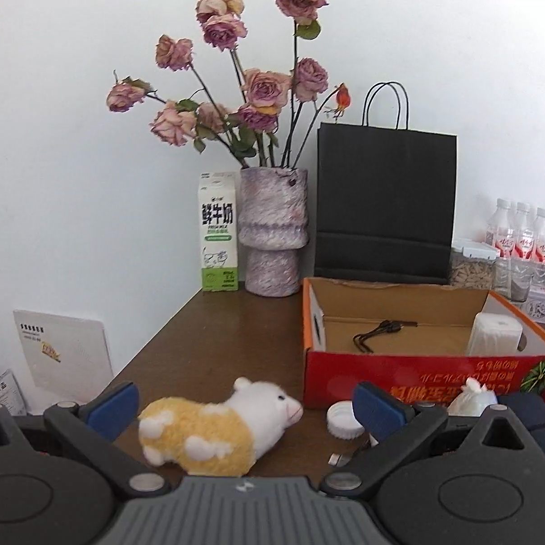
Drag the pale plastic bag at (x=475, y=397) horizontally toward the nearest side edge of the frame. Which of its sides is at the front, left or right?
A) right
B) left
A)

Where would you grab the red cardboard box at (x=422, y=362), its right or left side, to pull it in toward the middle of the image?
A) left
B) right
A)

